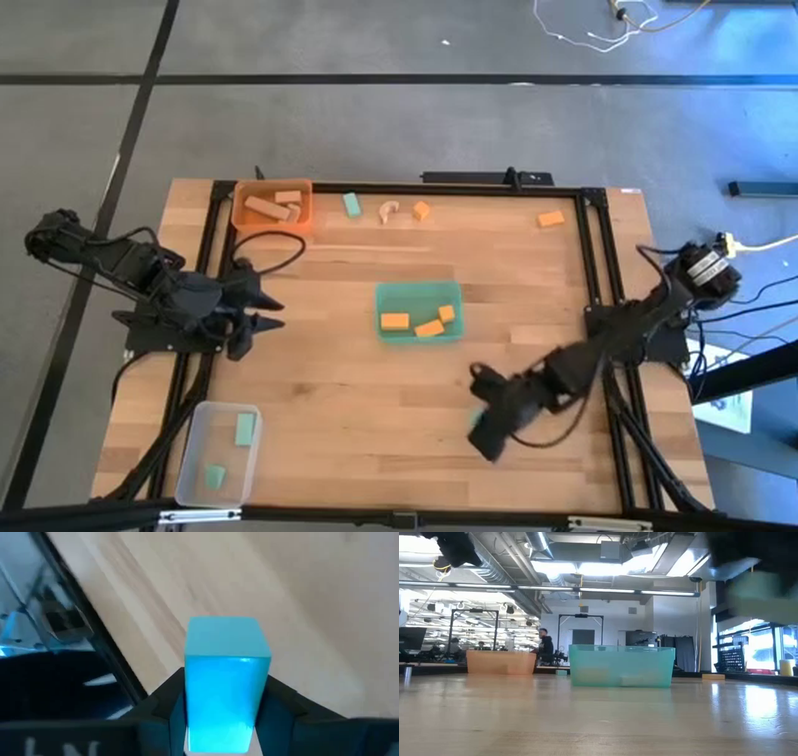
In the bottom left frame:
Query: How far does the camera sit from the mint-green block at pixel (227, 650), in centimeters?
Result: The depth is 7.1 centimeters.
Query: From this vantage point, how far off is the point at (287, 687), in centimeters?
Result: Looks like 7.8 centimeters.
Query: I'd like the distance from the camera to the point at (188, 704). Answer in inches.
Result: Maybe 3.2 inches.
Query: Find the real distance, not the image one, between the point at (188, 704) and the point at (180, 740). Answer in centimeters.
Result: Around 1.4 centimeters, point to point.
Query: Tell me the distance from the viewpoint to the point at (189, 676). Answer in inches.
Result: 2.9 inches.
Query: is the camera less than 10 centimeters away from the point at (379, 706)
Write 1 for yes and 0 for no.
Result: 0
